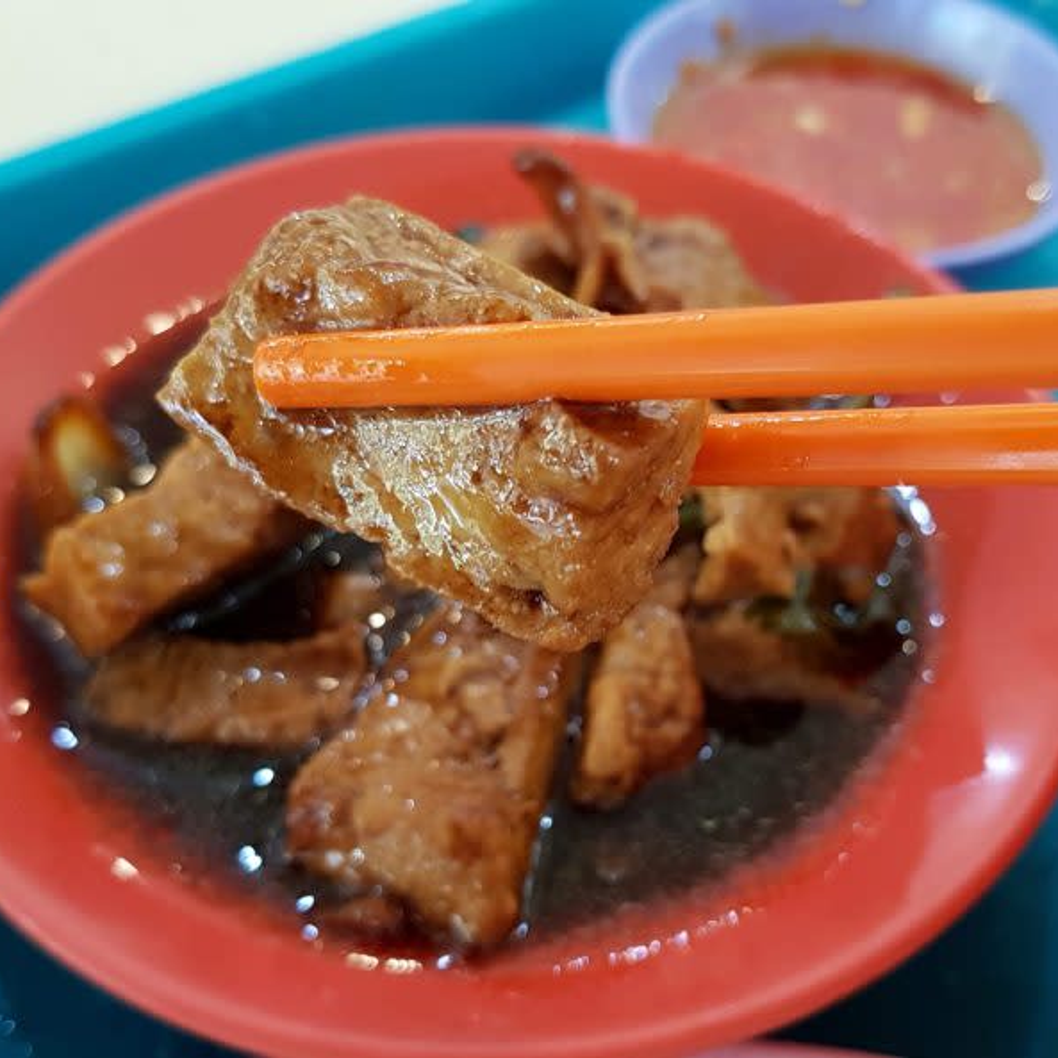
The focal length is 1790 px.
Input: What's the camera depth reading for the fried tofu slice near [445, 471], in meters?
Output: 0.160 m
Input: what depth is point [1032, 907] at
Answer in meters.
Output: 0.209 m
Input: Estimate how far from the lens point [245, 705] is. Answer in meters.
Output: 0.214 m
Input: Point [352, 801] is how far from the camera, in meters?
Output: 0.200 m
Input: Compute the norm of the vector from the fried tofu slice near [445, 471] to point [352, 801]. Answer in meters.
Output: 0.055 m
Input: Please tell me the depth of point [352, 582] as seen from the camera. Answer in meters.
Output: 0.227 m
